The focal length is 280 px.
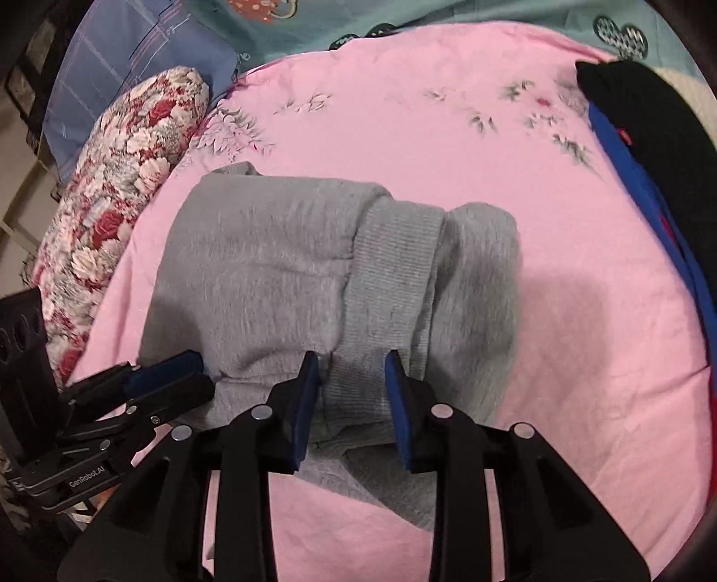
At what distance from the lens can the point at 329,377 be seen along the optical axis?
11.5 cm

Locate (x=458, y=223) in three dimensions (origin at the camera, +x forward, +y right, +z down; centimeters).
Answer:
(12.4, 5.0, -3.4)

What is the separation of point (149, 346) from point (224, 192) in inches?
5.16

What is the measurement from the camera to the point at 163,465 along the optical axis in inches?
1.94

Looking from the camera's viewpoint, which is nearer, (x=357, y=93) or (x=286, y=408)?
(x=286, y=408)

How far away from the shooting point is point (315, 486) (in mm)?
134

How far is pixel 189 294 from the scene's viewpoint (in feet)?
0.487

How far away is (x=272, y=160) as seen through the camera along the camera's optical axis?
309mm

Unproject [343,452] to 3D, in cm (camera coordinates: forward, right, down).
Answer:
(10.9, -0.5, 7.2)

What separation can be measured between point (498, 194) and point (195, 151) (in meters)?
0.523

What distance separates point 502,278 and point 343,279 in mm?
75

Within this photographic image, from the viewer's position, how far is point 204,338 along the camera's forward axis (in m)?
0.143

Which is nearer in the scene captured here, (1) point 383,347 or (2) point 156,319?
(1) point 383,347

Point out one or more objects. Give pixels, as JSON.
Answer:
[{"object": "floral pillow", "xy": [117, 179]}, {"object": "ribbed band", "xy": [390, 277]}]

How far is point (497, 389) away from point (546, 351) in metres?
0.050

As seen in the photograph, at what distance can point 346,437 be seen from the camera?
0.108 metres

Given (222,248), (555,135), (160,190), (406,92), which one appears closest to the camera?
(222,248)

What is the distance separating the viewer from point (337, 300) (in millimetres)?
116
